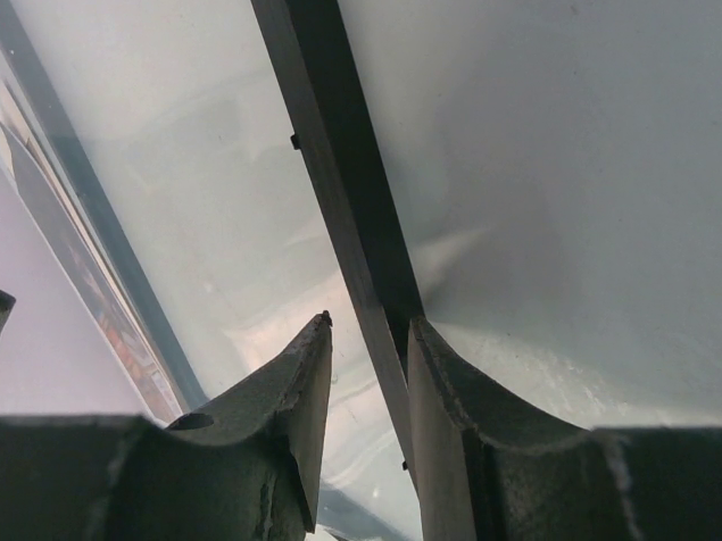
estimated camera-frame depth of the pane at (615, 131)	9.0 cm
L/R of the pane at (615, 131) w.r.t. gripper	Right
